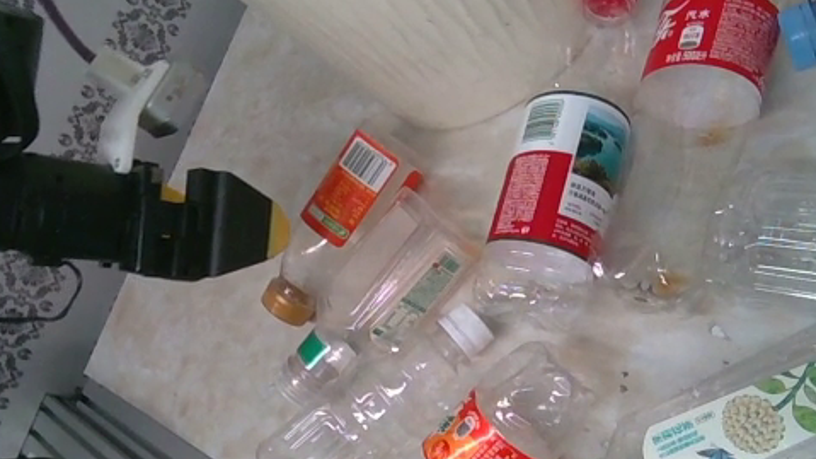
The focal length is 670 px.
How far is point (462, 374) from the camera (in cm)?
42.7
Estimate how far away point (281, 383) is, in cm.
46.7
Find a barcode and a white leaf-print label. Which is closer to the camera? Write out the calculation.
Barcode: pixel (544, 116), depth ≈ 37.4 cm
White leaf-print label: pixel (702, 446), depth ≈ 27.3 cm
Comparison: 27.3 < 37.4
Answer: white leaf-print label
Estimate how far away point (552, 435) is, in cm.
33.5
